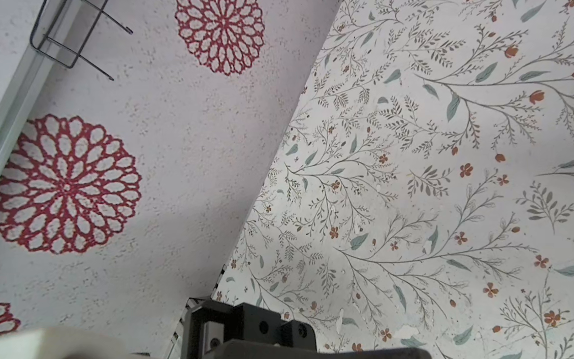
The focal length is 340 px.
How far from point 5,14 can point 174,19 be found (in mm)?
217

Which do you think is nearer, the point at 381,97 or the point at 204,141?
the point at 381,97

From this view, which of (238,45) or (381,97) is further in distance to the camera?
(238,45)

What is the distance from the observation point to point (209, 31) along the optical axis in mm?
678

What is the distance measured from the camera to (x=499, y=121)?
1.235ft

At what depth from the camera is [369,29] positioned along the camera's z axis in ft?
2.044

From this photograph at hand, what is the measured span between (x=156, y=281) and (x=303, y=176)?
0.356 metres

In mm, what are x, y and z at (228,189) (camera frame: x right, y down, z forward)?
(-117, 23, 752)

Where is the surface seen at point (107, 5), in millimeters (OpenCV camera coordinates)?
(-261, -241, 589)

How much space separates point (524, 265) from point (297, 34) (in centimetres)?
63.6

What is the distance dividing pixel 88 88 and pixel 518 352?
66.8 cm

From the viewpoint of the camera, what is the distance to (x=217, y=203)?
2.446ft

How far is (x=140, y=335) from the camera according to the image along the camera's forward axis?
2.322 feet

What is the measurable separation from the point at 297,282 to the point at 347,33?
0.445 m

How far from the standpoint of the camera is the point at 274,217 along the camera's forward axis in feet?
2.070

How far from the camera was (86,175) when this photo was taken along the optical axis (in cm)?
61.5

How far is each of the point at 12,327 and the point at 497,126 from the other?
30.05 inches

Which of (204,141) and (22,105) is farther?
(204,141)

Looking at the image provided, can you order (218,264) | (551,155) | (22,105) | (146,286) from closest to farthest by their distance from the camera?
(551,155) → (22,105) → (146,286) → (218,264)

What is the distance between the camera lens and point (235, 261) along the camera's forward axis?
672 mm

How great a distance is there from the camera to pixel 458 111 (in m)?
0.423

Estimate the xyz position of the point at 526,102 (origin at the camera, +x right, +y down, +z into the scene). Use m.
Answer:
(0.275, -0.082, 0.360)

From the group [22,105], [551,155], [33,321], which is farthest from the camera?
[33,321]
